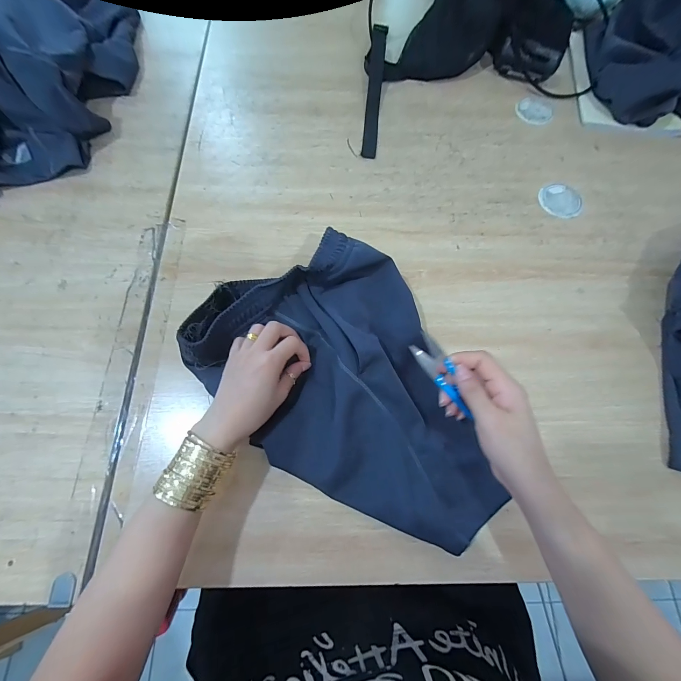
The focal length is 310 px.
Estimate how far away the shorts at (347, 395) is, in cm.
34.7
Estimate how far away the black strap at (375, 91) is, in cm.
55.0
